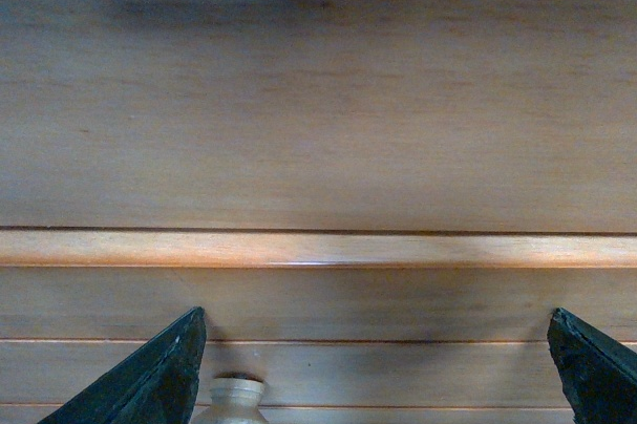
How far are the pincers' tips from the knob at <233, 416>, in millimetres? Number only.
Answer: 55
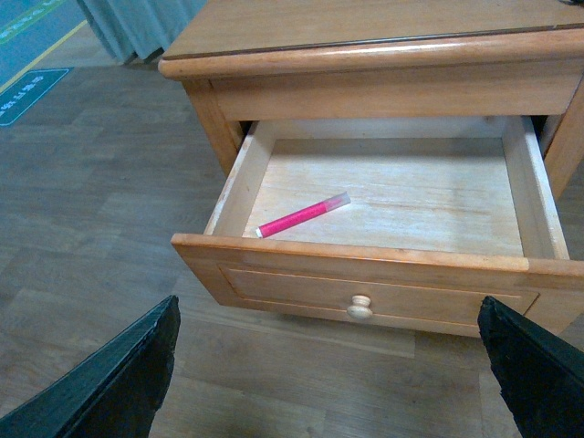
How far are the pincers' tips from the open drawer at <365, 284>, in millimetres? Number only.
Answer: 248
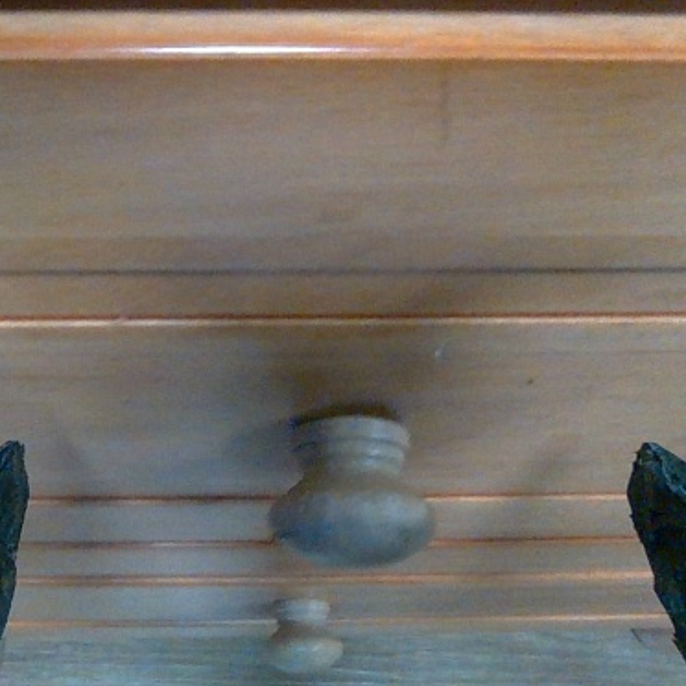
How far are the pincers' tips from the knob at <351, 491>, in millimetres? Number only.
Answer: 7
